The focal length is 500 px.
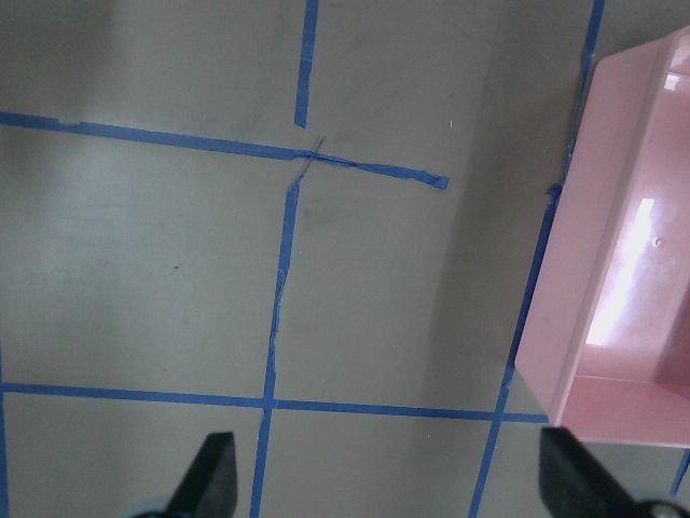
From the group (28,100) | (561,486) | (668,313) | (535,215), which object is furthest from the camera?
(668,313)

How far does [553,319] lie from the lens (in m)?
0.434

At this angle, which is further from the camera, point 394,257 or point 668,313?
point 668,313

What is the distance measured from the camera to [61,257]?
421 millimetres

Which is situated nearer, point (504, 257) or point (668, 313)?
point (504, 257)

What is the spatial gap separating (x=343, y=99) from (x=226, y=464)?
0.336 meters

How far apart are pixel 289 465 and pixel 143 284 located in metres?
0.229

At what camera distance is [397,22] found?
40.1 centimetres

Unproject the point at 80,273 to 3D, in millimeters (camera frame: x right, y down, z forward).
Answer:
(-227, 11, 426)

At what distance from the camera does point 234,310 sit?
0.451m

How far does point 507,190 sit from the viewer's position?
450 millimetres

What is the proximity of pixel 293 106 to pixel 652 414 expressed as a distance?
0.431 metres

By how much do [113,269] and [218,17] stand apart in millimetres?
223

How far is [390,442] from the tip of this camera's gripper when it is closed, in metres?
0.371

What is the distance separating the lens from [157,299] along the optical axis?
44.0cm

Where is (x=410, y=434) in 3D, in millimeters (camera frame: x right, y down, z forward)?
(64, 176, 507)

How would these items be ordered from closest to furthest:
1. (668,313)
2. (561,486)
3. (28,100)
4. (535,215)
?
1. (561,486)
2. (28,100)
3. (535,215)
4. (668,313)

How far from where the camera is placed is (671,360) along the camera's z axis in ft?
1.697

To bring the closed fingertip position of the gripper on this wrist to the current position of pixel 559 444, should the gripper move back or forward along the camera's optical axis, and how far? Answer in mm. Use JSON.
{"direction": "back", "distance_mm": 27}

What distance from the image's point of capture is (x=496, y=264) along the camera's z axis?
0.468 meters

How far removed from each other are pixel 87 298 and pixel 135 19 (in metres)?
0.231

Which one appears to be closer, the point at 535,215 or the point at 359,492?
the point at 535,215

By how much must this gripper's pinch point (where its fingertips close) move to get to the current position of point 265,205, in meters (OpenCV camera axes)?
(-0.081, -0.105, 0.268)

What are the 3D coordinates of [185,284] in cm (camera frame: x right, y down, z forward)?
(-14.1, 2.1, 43.9)

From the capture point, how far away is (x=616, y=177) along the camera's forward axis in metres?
0.374

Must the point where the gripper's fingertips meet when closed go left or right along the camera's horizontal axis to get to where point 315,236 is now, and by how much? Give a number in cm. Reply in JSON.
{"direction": "left", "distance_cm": 4.0}

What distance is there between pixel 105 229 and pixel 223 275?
10.4cm
